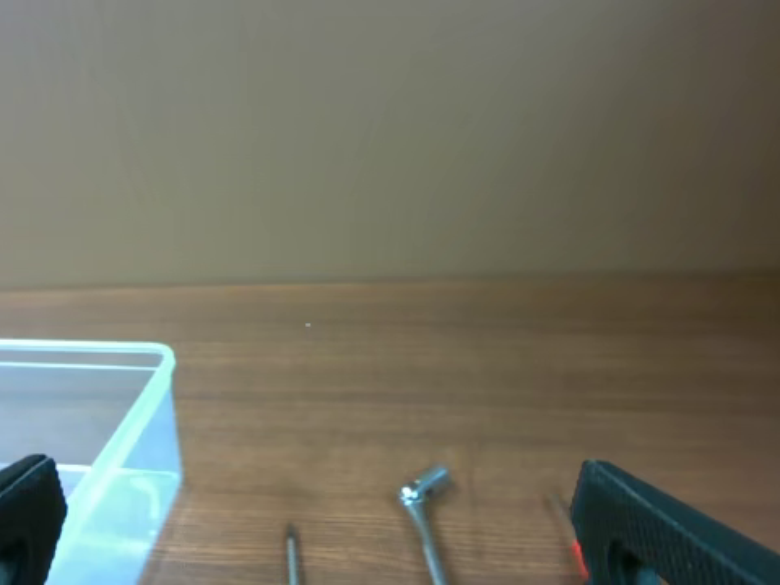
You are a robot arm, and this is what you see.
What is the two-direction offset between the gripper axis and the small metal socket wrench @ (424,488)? right: 63 mm; down: 174 mm
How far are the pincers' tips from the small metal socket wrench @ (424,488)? around 253 mm
